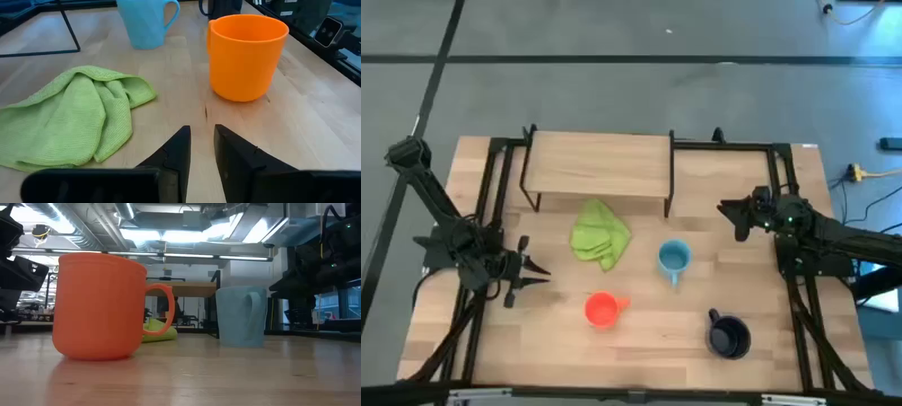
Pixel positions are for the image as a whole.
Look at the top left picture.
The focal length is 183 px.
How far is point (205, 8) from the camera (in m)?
0.591
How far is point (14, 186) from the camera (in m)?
0.172
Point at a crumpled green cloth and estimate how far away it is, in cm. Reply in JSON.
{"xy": [67, 113], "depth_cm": 21.4}
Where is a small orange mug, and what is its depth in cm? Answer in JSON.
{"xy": [244, 56], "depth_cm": 19.1}
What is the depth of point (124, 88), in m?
0.257
